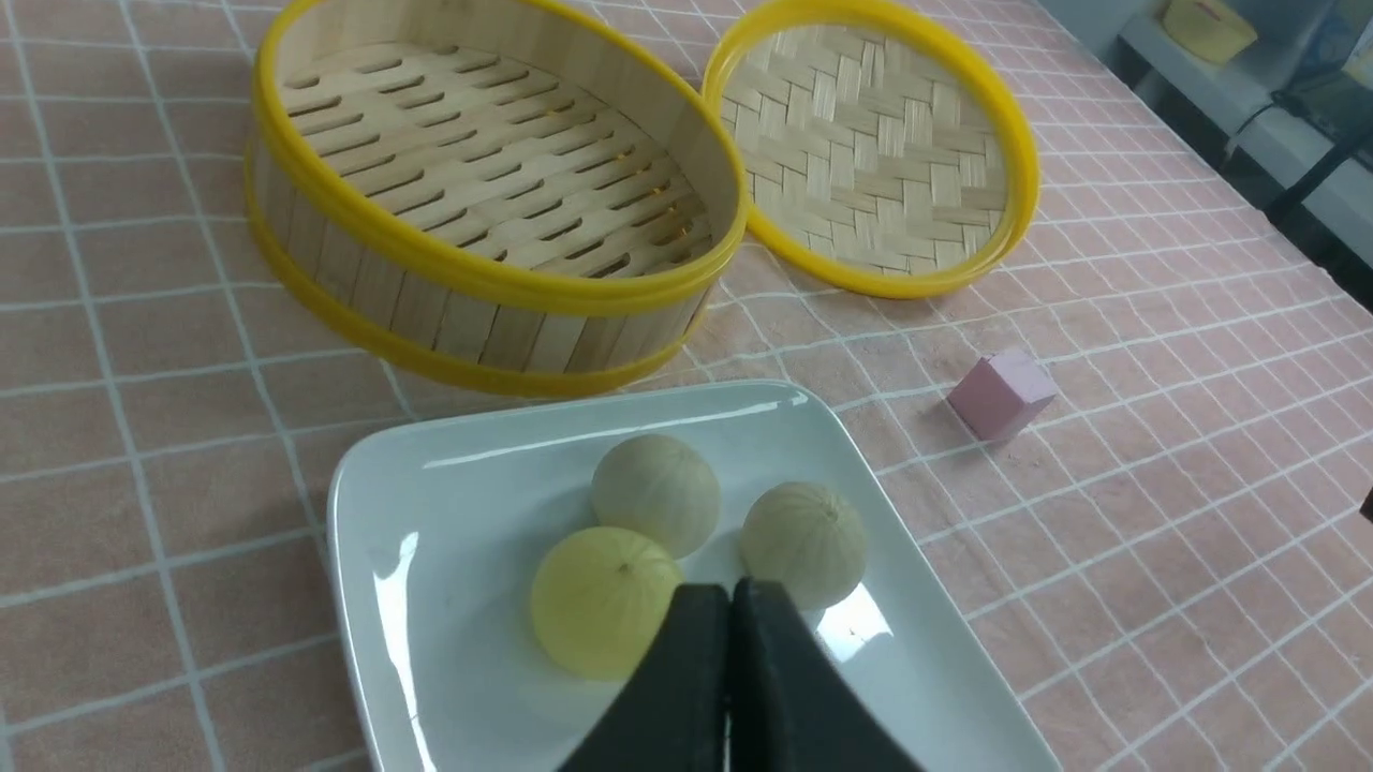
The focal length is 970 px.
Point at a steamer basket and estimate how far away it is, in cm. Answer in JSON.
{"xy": [321, 229], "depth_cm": 35.8}
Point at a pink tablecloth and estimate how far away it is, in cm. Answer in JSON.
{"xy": [130, 449], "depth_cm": 32.1}
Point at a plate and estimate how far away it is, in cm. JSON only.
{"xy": [429, 505], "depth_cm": 35.0}
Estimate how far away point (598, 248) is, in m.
0.448
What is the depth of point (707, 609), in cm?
10.5
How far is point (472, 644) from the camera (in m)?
0.324
